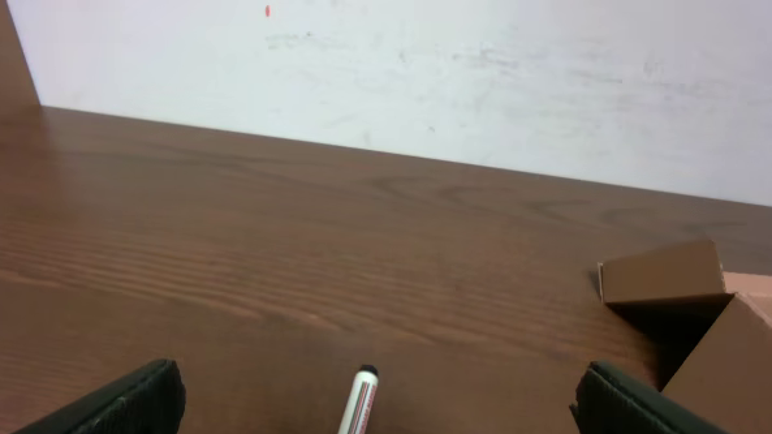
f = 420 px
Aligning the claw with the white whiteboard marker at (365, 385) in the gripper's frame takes 1 cm left and 13 cm down.
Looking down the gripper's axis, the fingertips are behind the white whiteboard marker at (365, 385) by 13 cm.
